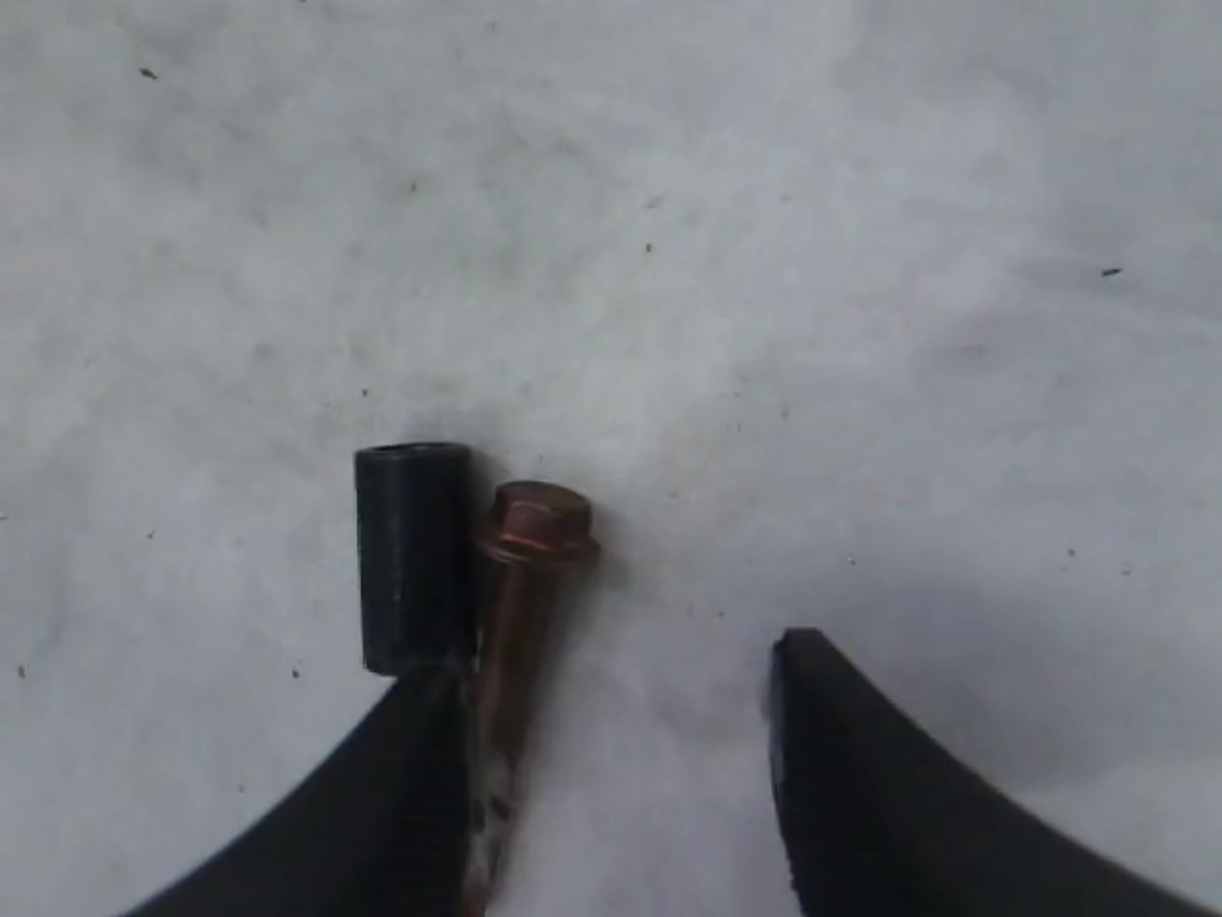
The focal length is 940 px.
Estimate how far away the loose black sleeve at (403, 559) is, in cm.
13.4
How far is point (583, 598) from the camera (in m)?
0.150
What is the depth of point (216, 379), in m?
0.152
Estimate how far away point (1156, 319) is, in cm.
14.0
